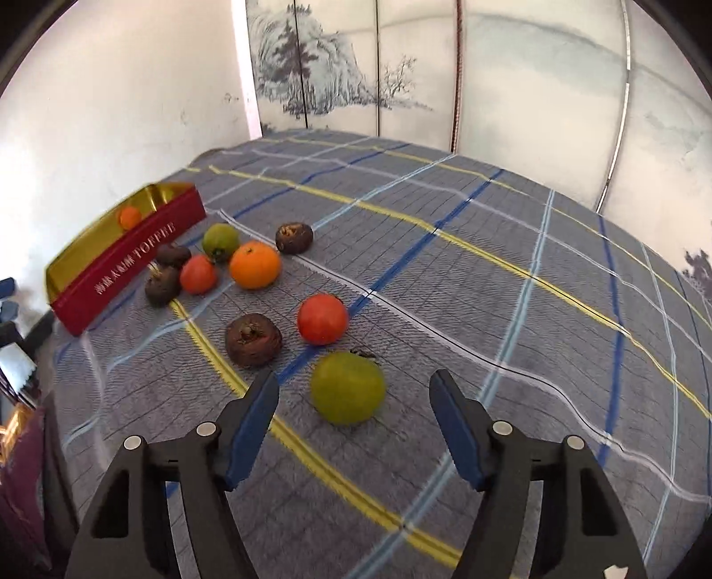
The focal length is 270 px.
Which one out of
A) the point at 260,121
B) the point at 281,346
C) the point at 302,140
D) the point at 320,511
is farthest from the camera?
the point at 260,121

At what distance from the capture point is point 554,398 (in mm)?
131

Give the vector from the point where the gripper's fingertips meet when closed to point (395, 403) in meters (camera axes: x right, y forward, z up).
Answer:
(0.022, 0.012, -0.018)

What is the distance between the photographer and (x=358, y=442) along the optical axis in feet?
0.416

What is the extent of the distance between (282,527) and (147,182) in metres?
1.888

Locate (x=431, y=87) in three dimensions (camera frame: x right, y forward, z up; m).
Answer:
(0.260, 0.677, 0.722)

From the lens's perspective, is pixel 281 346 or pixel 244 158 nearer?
pixel 281 346

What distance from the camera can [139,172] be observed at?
3.750 feet

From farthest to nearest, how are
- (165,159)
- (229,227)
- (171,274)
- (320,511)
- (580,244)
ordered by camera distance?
1. (165,159)
2. (580,244)
3. (229,227)
4. (171,274)
5. (320,511)

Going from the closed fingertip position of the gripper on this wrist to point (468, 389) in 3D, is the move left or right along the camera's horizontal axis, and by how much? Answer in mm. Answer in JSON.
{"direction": "right", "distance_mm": 65}

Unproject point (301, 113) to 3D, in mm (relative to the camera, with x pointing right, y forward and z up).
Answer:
(-299, 1258, 1073)

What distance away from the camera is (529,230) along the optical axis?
26.4 centimetres

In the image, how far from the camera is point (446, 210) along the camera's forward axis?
0.939ft

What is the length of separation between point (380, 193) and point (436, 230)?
0.103 m

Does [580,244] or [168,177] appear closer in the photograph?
[580,244]

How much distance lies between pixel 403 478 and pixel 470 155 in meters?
0.883

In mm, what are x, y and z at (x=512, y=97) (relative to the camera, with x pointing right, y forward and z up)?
(439, 501, 569)

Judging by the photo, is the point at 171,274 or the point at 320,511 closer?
the point at 320,511

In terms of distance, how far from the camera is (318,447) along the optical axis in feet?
0.410

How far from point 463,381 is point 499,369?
0.091 feet

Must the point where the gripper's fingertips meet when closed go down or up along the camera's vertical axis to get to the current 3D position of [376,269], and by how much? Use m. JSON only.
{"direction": "up", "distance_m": 0.063}

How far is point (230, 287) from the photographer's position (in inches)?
8.28

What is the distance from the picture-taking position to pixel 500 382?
144 mm

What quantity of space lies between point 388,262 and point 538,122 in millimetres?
718

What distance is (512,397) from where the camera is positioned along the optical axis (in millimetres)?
137

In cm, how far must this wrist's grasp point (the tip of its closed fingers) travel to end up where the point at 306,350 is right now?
4.9

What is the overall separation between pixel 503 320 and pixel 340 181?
0.284 meters
